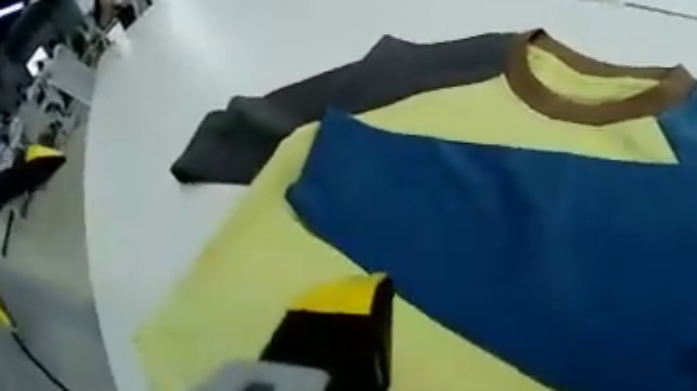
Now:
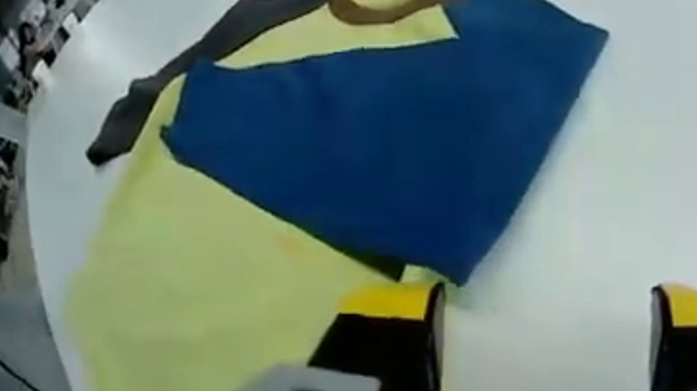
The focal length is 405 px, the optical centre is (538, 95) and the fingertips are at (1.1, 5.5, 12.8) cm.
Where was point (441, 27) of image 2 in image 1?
[658, 148]
